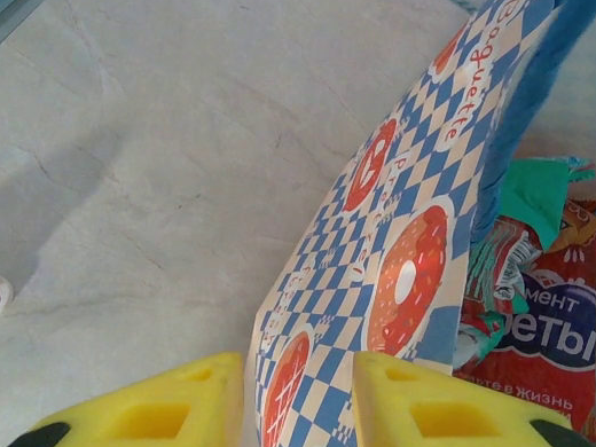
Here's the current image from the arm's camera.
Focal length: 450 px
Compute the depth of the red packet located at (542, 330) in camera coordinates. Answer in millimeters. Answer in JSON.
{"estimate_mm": 260}
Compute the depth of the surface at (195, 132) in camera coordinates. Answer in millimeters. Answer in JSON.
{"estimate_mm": 365}
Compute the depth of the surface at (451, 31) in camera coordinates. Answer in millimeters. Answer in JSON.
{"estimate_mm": 471}
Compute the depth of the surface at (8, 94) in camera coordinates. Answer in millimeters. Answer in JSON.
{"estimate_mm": 331}
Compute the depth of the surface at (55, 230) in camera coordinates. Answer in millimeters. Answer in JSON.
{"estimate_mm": 319}
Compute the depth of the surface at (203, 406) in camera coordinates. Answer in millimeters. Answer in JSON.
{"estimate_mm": 69}
